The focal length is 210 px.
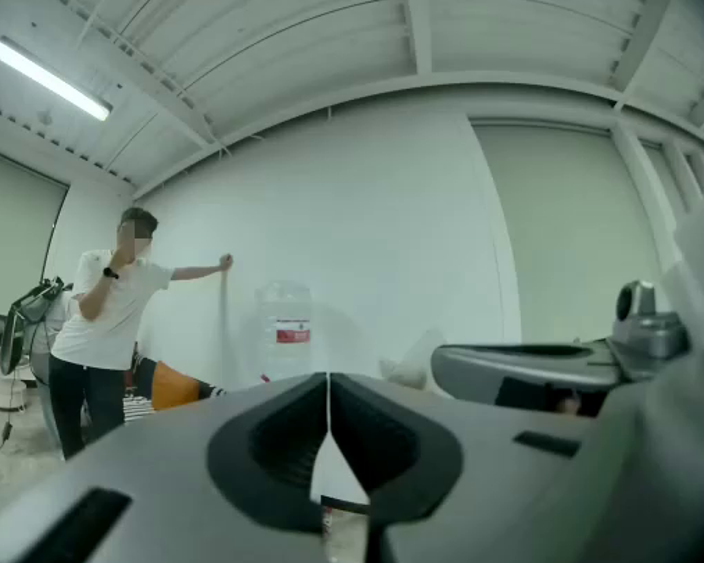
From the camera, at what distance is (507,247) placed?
95.6 cm

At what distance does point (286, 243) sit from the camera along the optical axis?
127.4 centimetres

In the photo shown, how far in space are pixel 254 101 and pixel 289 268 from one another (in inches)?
58.99

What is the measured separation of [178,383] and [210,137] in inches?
82.81

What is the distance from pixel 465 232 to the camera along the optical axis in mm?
1022

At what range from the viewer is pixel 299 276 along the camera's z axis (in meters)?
1.21

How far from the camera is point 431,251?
1049mm

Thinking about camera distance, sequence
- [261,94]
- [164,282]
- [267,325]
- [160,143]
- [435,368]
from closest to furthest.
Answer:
1. [435,368]
2. [267,325]
3. [164,282]
4. [261,94]
5. [160,143]

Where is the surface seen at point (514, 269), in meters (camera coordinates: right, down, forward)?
(0.821, -0.052, 0.931)

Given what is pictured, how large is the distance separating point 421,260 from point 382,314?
1.116 feet

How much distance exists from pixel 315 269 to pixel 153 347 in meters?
1.84

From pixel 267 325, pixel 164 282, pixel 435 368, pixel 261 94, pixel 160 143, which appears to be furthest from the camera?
pixel 160 143

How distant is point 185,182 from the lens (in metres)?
1.80

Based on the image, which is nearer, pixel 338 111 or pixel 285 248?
pixel 285 248

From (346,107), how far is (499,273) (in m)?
1.64

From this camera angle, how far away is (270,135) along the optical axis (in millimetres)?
1554

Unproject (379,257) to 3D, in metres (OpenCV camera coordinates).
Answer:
(0.149, -0.129, 1.110)

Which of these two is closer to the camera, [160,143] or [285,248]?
[285,248]

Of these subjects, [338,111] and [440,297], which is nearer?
[440,297]

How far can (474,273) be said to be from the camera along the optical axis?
978 mm

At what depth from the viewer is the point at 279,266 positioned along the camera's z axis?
1252 millimetres

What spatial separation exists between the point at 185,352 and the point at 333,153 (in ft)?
6.30

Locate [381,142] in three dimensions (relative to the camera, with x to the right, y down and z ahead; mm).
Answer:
(212, -937, 1249)
